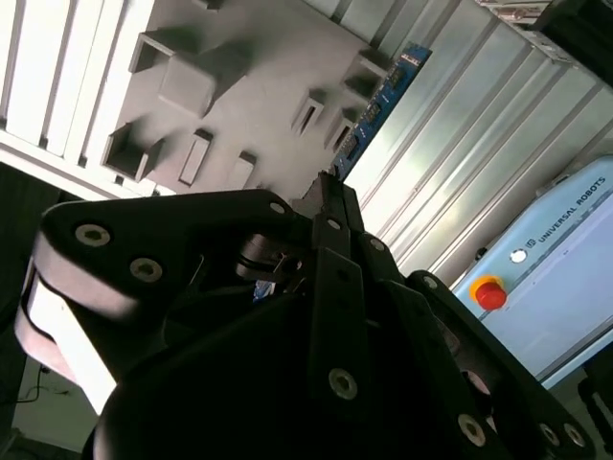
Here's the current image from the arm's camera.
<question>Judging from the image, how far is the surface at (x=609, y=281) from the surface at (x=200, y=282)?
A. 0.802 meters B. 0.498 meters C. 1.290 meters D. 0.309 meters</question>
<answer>B. 0.498 meters</answer>
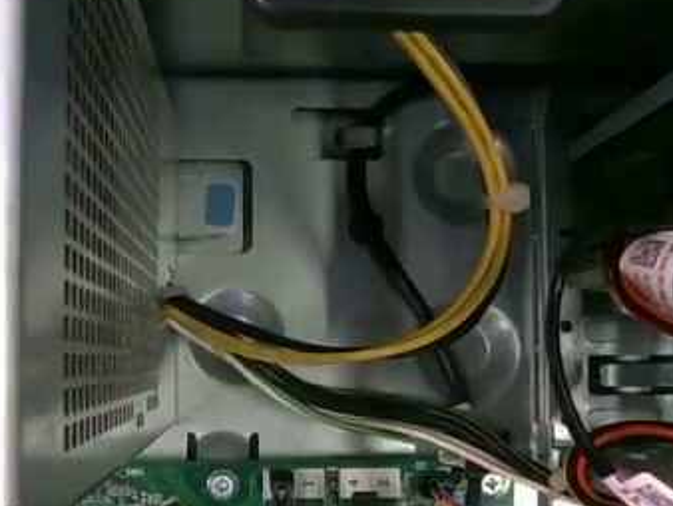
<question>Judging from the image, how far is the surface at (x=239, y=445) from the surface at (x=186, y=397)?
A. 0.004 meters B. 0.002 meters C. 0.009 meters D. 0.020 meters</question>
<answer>D. 0.020 meters</answer>
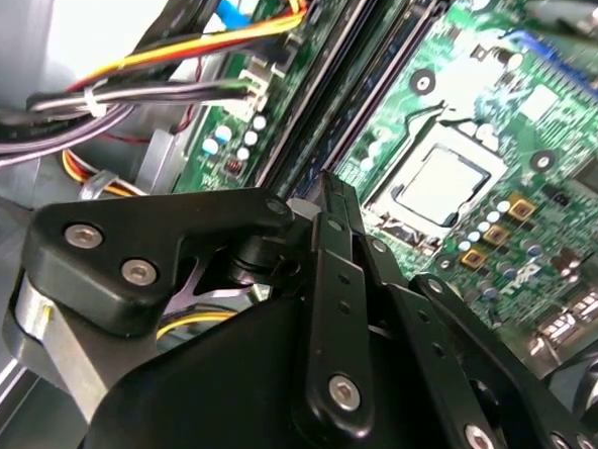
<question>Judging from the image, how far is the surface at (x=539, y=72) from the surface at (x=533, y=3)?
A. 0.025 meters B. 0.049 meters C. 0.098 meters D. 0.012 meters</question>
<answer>B. 0.049 meters</answer>
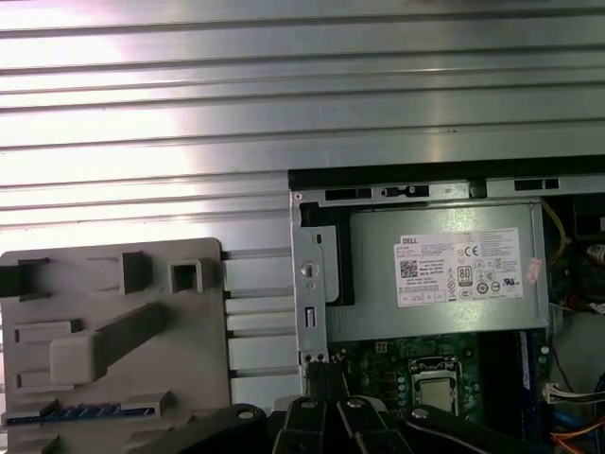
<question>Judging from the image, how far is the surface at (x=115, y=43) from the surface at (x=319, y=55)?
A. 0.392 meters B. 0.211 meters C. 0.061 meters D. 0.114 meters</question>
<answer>B. 0.211 meters</answer>
